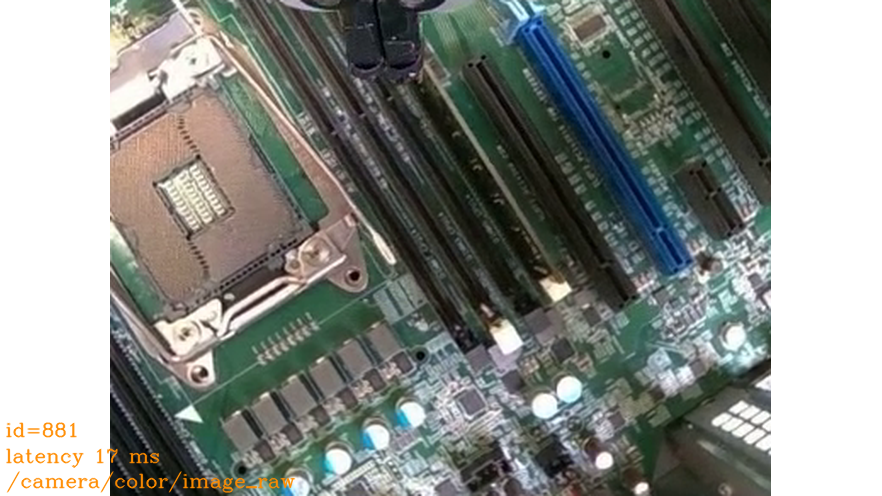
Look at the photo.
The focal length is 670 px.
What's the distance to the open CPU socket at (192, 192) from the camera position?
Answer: Around 8.1 inches.
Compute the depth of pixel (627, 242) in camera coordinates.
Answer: Around 8.5 inches.
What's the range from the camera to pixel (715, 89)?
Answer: Around 8.2 inches.
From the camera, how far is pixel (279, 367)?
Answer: Around 8.2 inches.
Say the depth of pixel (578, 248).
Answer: Around 8.3 inches.
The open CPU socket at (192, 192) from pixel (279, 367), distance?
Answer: Around 2.4 inches.
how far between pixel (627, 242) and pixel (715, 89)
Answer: Around 2.2 inches.
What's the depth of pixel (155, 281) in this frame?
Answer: Around 8.1 inches.
